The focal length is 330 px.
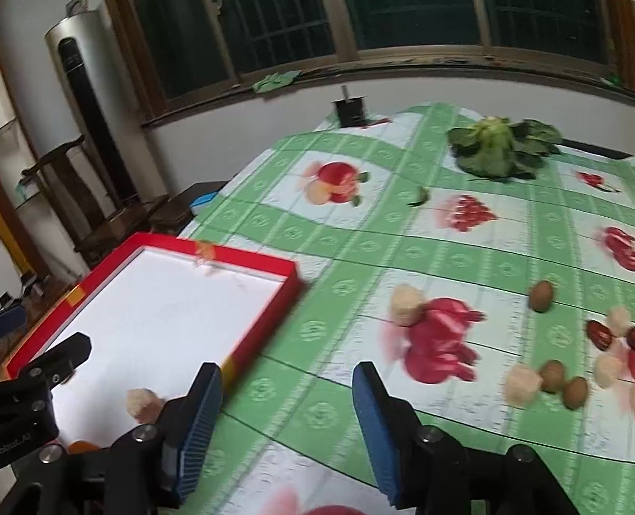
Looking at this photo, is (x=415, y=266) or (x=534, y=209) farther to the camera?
(x=534, y=209)

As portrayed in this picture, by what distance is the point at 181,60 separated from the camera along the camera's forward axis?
1.59 metres

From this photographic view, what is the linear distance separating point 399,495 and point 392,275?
0.25 metres

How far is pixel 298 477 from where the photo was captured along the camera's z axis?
0.16m

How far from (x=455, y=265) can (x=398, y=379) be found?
0.436 feet

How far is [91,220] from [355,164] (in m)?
1.52

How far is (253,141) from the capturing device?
5.281 feet

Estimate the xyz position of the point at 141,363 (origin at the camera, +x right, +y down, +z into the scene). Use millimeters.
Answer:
(-155, 92, 251)

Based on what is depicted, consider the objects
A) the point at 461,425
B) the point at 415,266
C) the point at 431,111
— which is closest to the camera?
the point at 461,425

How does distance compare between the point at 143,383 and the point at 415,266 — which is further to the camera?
the point at 415,266

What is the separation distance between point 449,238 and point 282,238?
18.8cm

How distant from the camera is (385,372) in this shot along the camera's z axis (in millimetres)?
217

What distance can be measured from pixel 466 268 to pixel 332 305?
130mm

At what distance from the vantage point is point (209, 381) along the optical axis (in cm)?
9.8

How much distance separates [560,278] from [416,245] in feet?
0.50

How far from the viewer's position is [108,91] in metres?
1.37

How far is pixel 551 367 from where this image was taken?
0.546 feet

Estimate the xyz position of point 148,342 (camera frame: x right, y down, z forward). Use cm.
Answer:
(-15.6, 7.7, 27.1)

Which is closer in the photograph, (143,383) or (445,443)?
(445,443)

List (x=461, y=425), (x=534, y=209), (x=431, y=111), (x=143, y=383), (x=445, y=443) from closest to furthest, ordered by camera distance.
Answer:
(x=445, y=443) → (x=461, y=425) → (x=143, y=383) → (x=534, y=209) → (x=431, y=111)

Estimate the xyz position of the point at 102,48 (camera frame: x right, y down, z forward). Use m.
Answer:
(-1.124, -1.206, 1.262)

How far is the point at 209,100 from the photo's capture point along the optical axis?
1.54 metres

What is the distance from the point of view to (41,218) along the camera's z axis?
1432mm
